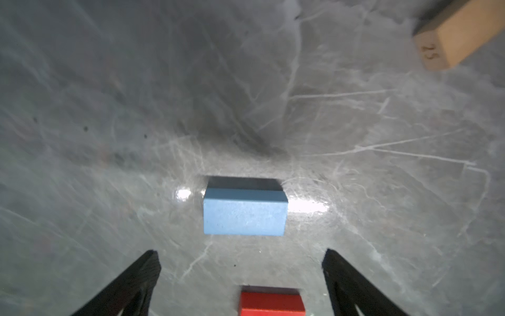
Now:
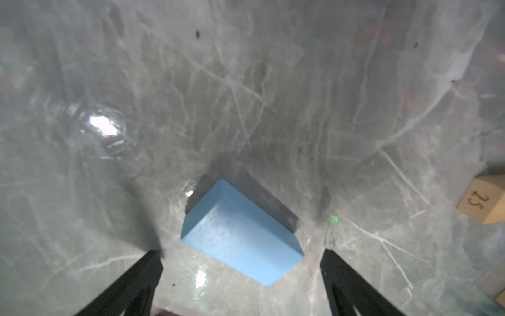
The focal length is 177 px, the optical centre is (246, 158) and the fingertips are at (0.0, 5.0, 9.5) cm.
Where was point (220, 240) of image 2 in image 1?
[223, 221]
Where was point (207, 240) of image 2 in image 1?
[217, 226]
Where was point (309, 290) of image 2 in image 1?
[342, 223]
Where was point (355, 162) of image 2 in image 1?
[280, 118]
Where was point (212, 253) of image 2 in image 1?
[233, 232]
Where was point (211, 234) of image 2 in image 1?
[215, 221]
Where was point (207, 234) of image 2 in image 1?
[213, 222]
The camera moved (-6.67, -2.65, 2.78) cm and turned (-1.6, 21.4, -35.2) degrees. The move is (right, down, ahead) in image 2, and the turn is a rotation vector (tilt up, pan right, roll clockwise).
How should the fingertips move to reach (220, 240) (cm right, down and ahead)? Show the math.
Same point in image 1: (223, 221)
Lens distortion: small
Without the rotation = (223, 221) rotated by (1.6, -21.4, 35.2) degrees = (115, 175)
Disparity in x = 115 - 220 = -105 px
Pixels from centre = 115 - 246 = -131 px
Depth = (focal length * move right - pixels from centre * move ahead) / disparity = (177 * (-6.67) - (-131) * 2.78) / (-105) = (-1180.59 - (-364.18)) / (-105) = -816.41 / (-105) = 7.8 cm
Right of the camera ≈ -1.1 cm
Down from the camera ≈ 3.3 cm
Offset = (right, down, depth) - fingertips = (-1.1, 3.3, 7.8) - (0.0, 5.0, 9.5) = (-1.1, -1.7, -1.7) cm
Between the fingers? no
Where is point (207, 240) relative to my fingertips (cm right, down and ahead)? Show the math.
Same point in image 1: (217, 226)
Lens distortion: small
Without the rotation = (217, 226) rotated by (1.6, -21.4, 35.2) degrees = (104, 176)
Disparity in x = 104 - 207 = -103 px
Pixels from centre = 104 - 246 = -142 px
Depth = (focal length * move right - pixels from centre * move ahead) / disparity = (177 * (-6.67) - (-142) * 2.78) / (-103) = (-1180.59 - (-394.76)) / (-103) = -785.83 / (-103) = 7.6 cm
Right of the camera ≈ -1.7 cm
Down from the camera ≈ 3.3 cm
Offset = (right, down, depth) - fingertips = (-1.7, 3.3, 7.6) - (0.0, 5.0, 9.5) = (-1.7, -1.7, -1.9) cm
Between the fingers? no
